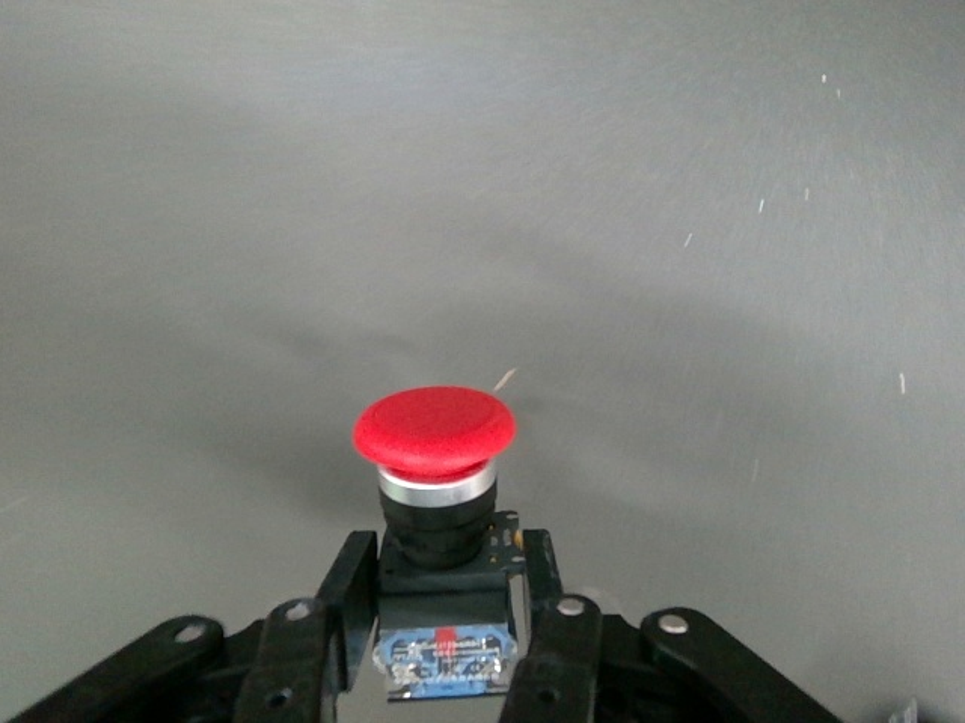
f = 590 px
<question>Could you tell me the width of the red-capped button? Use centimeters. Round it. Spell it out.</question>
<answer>four centimetres</answer>
